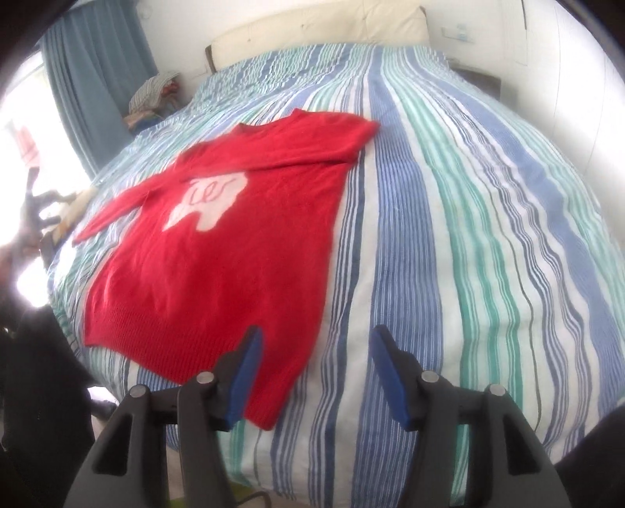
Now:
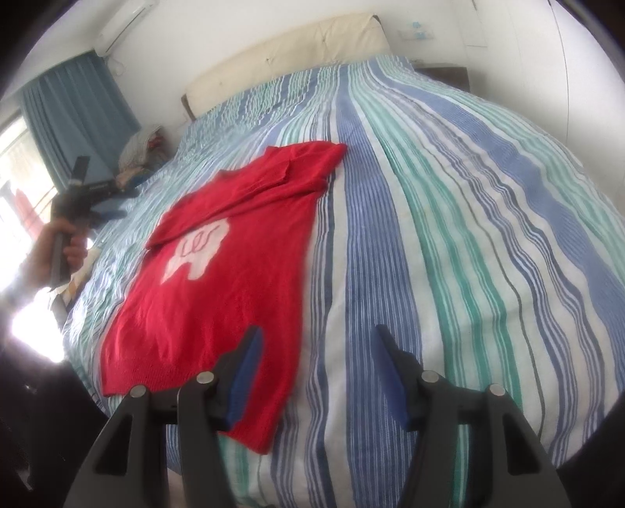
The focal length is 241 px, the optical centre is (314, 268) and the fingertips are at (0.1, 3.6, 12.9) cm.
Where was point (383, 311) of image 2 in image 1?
[409, 296]
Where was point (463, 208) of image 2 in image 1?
[491, 215]
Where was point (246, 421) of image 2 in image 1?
[252, 393]
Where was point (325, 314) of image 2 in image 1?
[350, 289]
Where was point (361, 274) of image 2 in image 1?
[391, 255]
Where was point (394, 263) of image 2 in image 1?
[423, 252]
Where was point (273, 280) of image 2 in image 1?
[296, 245]
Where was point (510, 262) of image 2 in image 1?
[527, 276]
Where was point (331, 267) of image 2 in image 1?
[359, 242]
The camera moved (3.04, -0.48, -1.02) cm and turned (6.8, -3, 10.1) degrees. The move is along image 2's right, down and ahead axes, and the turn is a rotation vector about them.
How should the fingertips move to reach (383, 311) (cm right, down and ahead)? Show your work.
In image 1: (409, 296)
Lens distortion: too large to triangulate
Depth ≈ 16.0 cm
Right of the camera ≈ 4.8 cm
Down from the camera ≈ 3.0 cm
Offset = (right, down, depth) - fingertips = (4.8, 3.0, 16.0) - (0.1, 3.6, 12.9) = (4.7, -0.6, 3.1) cm
Is that point where the fingertips would close? no
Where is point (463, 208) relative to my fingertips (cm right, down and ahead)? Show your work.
In image 1: (491, 215)
Lens distortion: too large to triangulate
Depth ≈ 19.2 cm
Right of the camera ≈ 14.2 cm
Down from the camera ≈ -5.7 cm
Offset = (right, down, depth) - fingertips = (14.2, -5.7, 19.2) - (0.1, 3.6, 12.9) = (14.1, -9.3, 6.3) cm
Is that point where the fingertips would close? no
